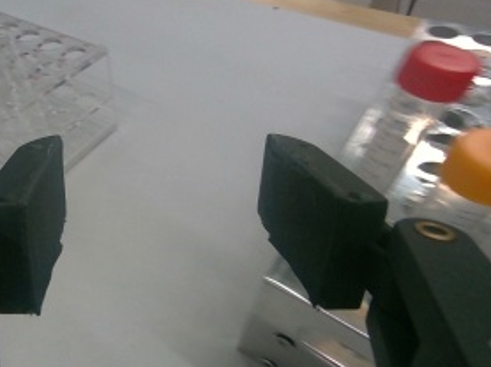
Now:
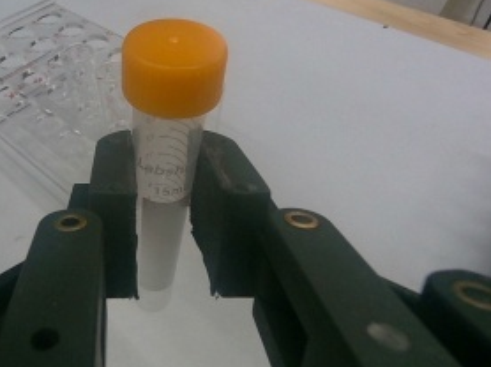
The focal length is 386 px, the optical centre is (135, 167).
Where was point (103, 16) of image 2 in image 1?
[33, 19]
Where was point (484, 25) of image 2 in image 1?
[406, 16]
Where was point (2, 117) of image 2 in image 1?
out of view
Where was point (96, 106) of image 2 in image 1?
[2, 73]
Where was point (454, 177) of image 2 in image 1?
[319, 115]
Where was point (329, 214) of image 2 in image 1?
[214, 152]
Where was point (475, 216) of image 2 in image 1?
[331, 142]
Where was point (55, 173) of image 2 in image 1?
out of view
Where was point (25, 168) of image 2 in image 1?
out of view
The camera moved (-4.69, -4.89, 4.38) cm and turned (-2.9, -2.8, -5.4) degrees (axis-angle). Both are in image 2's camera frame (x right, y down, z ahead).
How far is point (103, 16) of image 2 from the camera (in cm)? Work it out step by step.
Same point in image 1: (33, 19)
Lens distortion: small
With the camera's turn undone = (33, 19) rotated by (2.9, 2.8, 5.4) degrees = (66, -10)
Disparity in x = 66 − 103 = -37 px
Pixels from centre = 66 − 135 = -69 px
Depth = (focal length × move right − pixels from centre × move ahead) ÷ disparity = (386 × (-4.69) − (-69) × 4.38) ÷ (-37) = (-1810.34 − (-302.22)) ÷ (-37) = -1508.12 ÷ (-37) = 40.8 cm
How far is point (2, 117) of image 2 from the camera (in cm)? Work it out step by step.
Same point in image 1: out of view, so can't triangulate
Depth ≈ 30.1 cm
